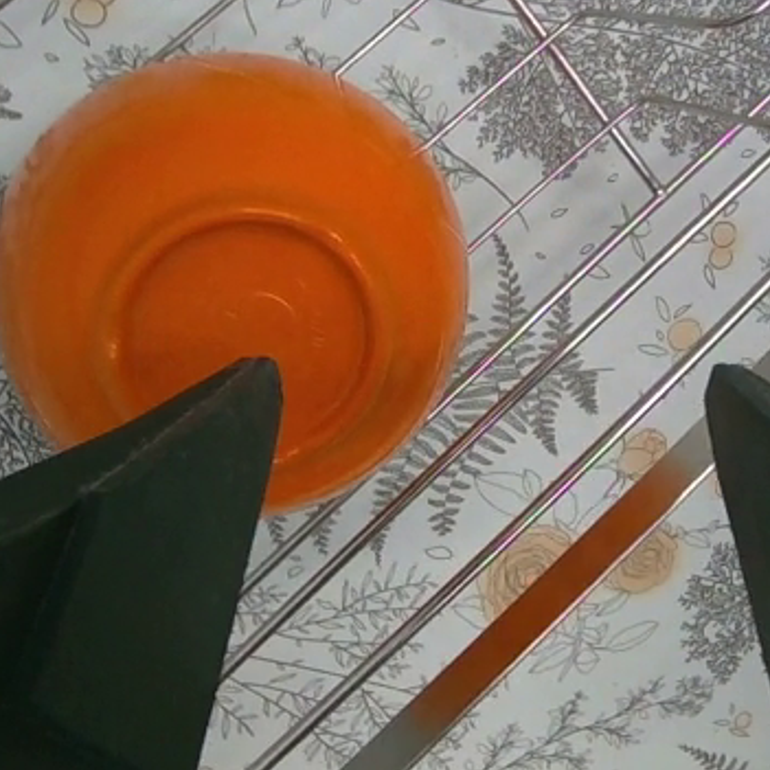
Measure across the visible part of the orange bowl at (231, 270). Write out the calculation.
Actual span ≈ 10.4 cm
Edges: (4, 201), (461, 343)
Span in pixels = √((461 − 4)² + (343 − 201)²) = 479 px
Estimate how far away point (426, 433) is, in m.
0.273
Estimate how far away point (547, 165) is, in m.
0.270
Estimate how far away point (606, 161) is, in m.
0.276
